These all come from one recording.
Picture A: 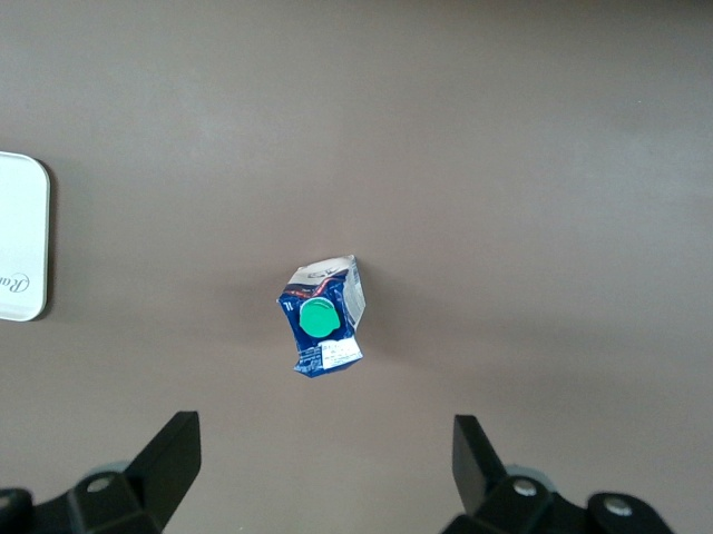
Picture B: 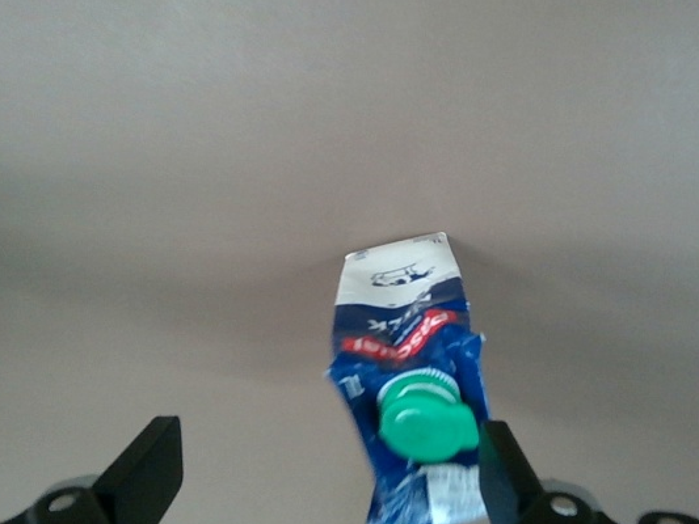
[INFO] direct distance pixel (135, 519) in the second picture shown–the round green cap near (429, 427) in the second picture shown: 99 mm
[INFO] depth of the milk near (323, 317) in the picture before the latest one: 363 mm
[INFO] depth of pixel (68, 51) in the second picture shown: 362 mm
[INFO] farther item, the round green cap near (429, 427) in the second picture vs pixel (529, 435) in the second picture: pixel (529, 435) in the second picture
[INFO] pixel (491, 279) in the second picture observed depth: 367 mm
